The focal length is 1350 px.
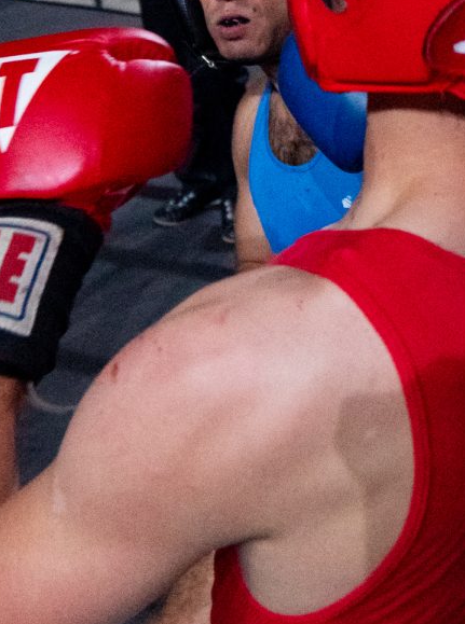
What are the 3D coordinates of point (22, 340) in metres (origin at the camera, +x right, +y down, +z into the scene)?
(-0.12, 0.02, 0.78)

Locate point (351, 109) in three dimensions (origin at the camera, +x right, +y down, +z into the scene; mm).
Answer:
(117, -200, 1319)

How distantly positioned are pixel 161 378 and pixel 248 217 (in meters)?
1.03

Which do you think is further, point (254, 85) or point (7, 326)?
point (254, 85)

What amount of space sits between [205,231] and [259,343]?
252cm

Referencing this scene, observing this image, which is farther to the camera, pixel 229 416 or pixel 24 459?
pixel 24 459

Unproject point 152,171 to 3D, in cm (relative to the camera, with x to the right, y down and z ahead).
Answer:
(-6, -11, 103)

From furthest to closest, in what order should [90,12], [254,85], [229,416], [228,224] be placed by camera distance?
[90,12] > [228,224] > [254,85] > [229,416]

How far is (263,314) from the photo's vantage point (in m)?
0.70

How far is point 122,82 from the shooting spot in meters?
1.03

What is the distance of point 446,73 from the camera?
724 millimetres

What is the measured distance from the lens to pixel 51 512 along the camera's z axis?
2.38 ft

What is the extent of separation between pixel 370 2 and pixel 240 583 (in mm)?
353

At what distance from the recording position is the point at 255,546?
2.48 feet

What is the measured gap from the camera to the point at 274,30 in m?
1.89

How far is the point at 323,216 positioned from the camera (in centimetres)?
160

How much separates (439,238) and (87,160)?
270 mm

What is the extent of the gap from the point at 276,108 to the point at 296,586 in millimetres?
1032

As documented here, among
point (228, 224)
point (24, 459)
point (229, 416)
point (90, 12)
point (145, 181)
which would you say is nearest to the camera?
point (229, 416)

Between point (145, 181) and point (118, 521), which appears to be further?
point (145, 181)

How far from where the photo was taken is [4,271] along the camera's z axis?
80cm

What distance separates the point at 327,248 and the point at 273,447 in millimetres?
120

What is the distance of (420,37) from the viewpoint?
714 millimetres
